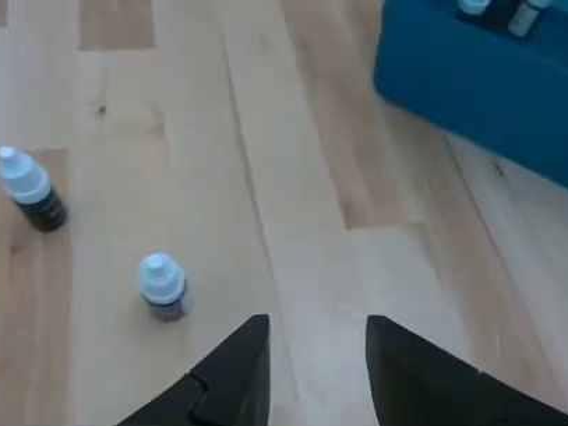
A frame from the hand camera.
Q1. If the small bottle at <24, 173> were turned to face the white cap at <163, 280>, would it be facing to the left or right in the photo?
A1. right

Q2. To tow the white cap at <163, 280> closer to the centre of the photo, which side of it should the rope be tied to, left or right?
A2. right

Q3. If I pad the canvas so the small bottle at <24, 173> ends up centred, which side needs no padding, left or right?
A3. right

